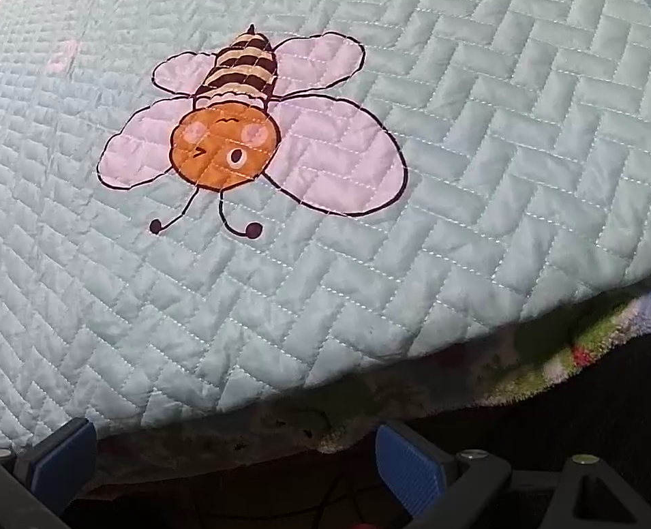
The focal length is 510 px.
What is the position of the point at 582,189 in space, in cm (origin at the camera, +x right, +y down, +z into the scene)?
(9.9, -3.0, 17.7)

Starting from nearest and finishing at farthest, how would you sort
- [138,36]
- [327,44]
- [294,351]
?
[294,351] → [327,44] → [138,36]

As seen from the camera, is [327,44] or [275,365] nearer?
[275,365]

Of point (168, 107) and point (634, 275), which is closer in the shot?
point (634, 275)

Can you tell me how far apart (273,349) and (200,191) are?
95mm

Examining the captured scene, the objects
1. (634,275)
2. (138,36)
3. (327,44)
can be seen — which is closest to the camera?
(634,275)

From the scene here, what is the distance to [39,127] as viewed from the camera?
362mm

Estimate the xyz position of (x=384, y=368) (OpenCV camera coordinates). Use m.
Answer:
(0.024, 0.041, 0.199)

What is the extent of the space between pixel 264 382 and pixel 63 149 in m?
0.244

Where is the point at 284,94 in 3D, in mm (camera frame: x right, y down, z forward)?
(-19, -89, 255)

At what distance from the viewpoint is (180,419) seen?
220 mm

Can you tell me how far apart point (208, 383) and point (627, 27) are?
10.12 inches

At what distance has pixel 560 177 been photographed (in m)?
0.182

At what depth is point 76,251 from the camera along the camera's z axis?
0.904 feet

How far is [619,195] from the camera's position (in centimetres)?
16.9

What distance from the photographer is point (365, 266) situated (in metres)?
0.203

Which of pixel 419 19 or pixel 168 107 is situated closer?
pixel 419 19

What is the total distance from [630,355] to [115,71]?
36.8 cm

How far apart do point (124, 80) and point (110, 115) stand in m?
0.034

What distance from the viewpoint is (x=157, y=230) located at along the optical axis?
0.831 ft

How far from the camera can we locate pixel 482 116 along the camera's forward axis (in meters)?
0.205

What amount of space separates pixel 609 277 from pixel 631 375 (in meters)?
0.041

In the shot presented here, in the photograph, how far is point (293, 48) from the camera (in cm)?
26.6
